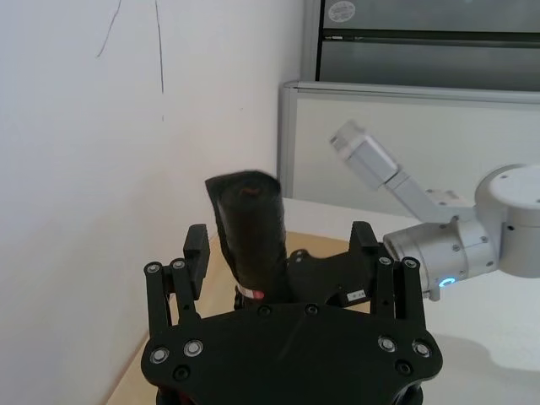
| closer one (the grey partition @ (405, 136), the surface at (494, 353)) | the surface at (494, 353) |
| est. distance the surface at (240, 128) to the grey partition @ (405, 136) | 378 mm |
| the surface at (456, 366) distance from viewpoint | 400 mm |
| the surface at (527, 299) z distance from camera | 510 mm |
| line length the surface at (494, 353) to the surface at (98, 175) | 497 mm |
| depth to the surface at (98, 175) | 247 mm |
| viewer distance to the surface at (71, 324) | 251 mm |
